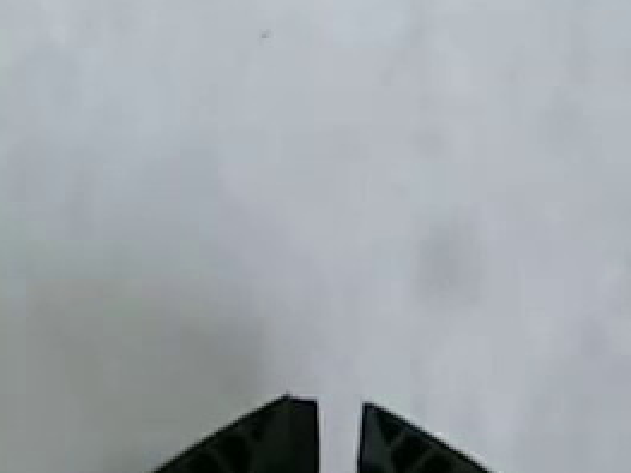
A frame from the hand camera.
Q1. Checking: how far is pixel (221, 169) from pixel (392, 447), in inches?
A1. about 1.9in

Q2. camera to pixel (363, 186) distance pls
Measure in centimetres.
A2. about 14.9cm

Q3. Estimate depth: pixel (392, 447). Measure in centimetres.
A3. about 12.3cm

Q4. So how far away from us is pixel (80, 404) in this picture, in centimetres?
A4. about 14.5cm

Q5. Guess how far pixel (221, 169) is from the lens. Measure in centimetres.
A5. about 15.0cm

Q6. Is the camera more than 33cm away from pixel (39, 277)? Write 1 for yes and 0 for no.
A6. 0

